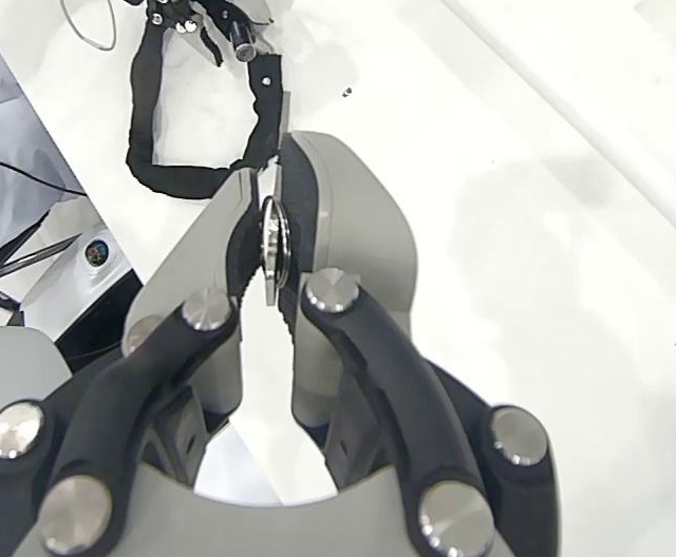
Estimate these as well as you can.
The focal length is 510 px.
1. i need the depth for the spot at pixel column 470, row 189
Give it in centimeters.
40.2 centimetres
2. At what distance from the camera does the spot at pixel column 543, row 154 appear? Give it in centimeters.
38.1 centimetres
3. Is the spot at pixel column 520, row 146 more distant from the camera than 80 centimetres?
no
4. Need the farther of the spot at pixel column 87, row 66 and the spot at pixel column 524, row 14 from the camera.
the spot at pixel column 87, row 66
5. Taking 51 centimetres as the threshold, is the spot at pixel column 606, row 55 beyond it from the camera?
no
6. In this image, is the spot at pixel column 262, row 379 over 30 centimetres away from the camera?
yes
